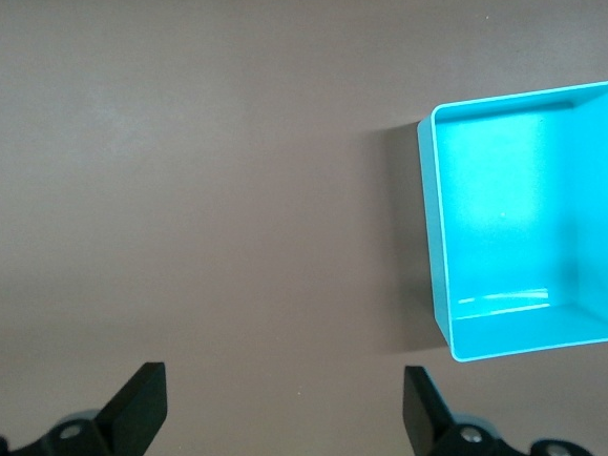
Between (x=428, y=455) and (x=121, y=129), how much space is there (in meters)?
0.601

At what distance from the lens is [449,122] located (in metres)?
0.577

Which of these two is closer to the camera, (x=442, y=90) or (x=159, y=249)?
(x=442, y=90)

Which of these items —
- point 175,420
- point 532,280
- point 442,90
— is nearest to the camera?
point 442,90

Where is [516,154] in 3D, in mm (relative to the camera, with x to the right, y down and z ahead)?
(310, -107, 582)

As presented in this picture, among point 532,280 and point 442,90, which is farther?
point 532,280

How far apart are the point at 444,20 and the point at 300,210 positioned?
33.4cm

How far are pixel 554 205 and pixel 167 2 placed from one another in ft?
2.059

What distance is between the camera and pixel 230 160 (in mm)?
591

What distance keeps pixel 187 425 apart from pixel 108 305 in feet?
0.759

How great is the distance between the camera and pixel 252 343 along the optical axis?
2.089 feet

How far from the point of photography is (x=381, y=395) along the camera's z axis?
0.649 m

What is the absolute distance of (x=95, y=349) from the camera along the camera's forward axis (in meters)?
0.642

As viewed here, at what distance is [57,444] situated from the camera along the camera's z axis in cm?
10.2

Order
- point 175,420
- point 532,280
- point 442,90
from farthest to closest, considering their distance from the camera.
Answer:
point 175,420 > point 532,280 > point 442,90

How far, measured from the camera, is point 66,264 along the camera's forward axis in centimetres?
62.0

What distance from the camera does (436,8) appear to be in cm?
55.3

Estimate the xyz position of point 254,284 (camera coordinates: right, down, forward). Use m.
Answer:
(-0.075, 0.085, 0.621)

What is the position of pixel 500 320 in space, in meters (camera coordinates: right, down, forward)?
(0.297, 0.140, 0.603)

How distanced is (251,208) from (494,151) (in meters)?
0.365

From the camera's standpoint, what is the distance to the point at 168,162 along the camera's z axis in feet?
1.944

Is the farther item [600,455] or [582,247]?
[600,455]

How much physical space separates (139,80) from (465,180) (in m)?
0.490
